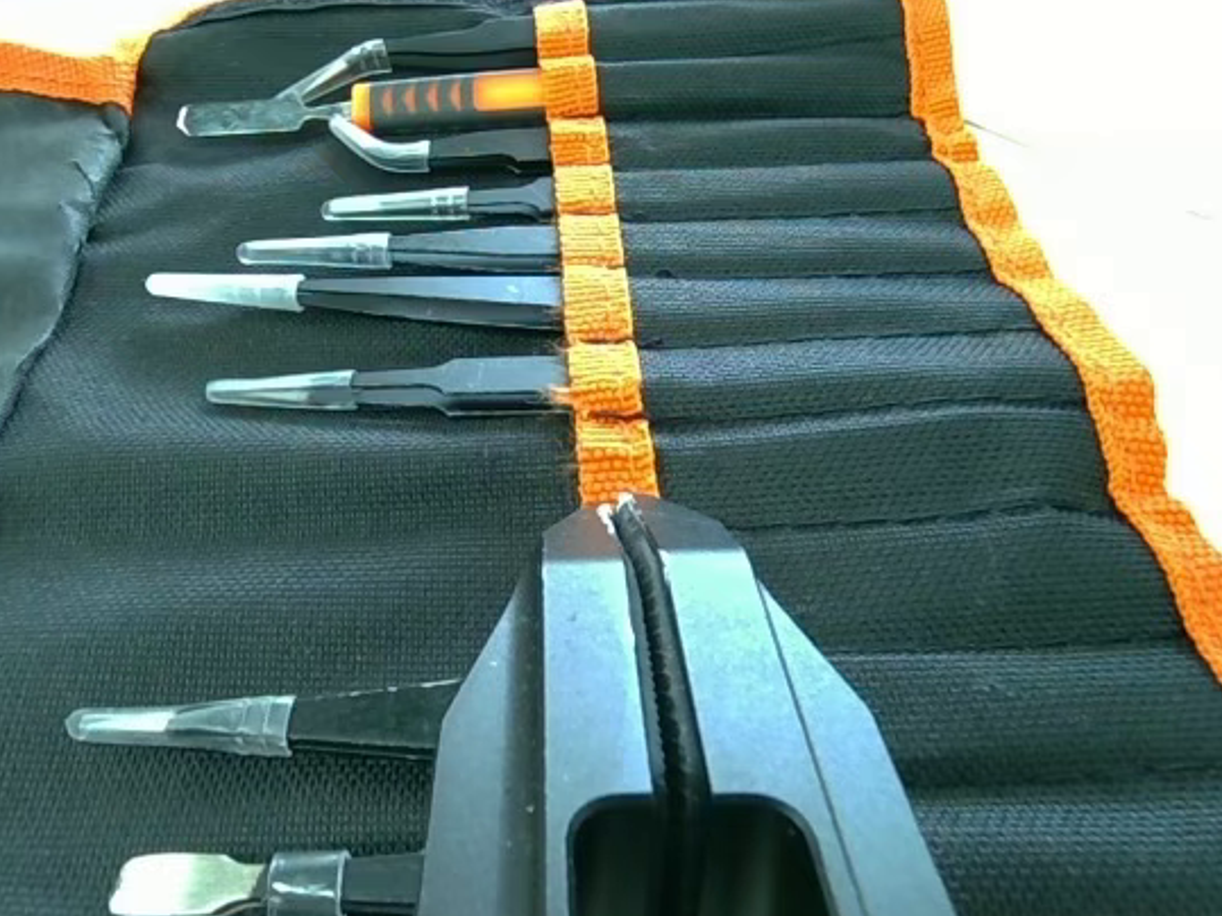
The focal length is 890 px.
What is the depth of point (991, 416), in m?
0.12
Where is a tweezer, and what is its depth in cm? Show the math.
Pixel: (490, 384)
Edges: (207, 395), (567, 383)
Size in pixels = sqrt((567 - 207)^2 + (395 - 383)^2) = 360 px
Real size: about 5.5 cm
Depth = focal length * real size / size in pixels = 890 * 5.5 / 360 = 13.6 cm
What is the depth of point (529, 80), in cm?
17.6
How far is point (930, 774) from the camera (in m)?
0.10
